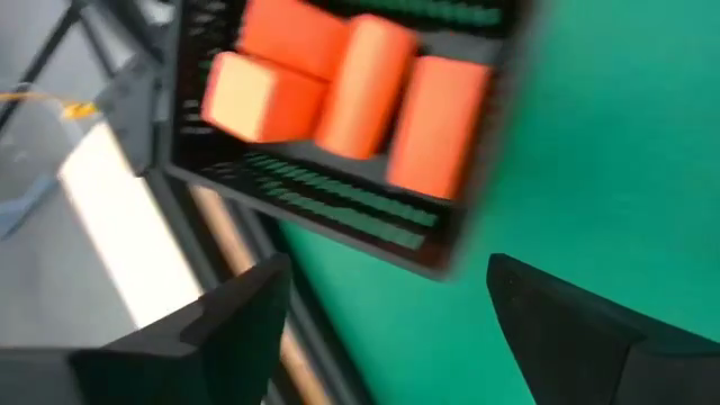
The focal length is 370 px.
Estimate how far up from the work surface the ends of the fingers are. ~9.0 cm
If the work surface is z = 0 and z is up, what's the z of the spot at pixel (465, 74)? ~3.8 cm
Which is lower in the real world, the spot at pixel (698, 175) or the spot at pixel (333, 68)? the spot at pixel (698, 175)
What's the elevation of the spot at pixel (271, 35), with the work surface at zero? ~4.5 cm
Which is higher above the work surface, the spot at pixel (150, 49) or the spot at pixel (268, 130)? the spot at pixel (268, 130)
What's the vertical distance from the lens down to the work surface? ~18.9 cm
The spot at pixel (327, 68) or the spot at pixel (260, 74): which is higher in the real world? the spot at pixel (260, 74)
